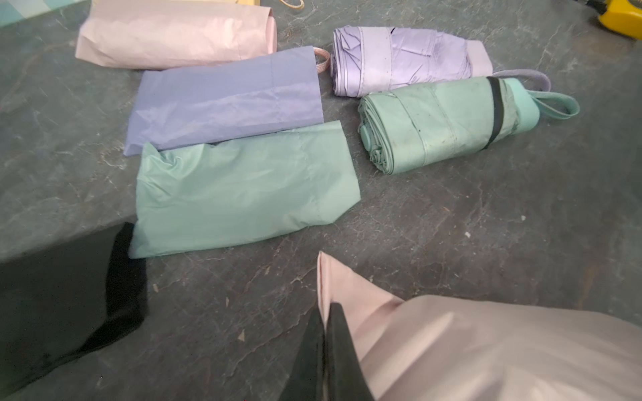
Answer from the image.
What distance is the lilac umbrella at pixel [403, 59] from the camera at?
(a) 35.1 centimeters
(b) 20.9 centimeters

b

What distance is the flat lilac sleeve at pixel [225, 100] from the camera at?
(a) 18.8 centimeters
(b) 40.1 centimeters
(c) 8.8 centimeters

a

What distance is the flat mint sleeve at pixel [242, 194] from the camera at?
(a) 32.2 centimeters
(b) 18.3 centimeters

b

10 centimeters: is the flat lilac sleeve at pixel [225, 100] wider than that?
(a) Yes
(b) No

b

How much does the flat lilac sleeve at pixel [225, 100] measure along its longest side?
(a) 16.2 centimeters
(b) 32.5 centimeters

a

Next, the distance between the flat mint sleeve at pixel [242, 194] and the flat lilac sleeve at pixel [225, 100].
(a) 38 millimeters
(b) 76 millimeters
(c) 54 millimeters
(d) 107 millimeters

b

